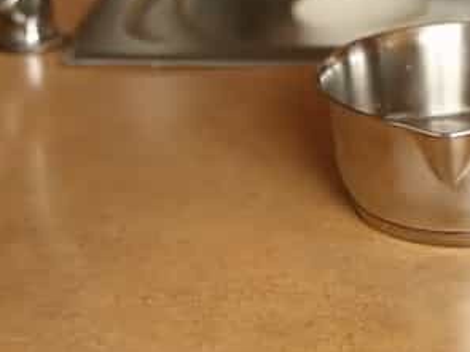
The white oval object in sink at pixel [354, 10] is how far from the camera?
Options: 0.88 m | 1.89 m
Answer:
1.89 m
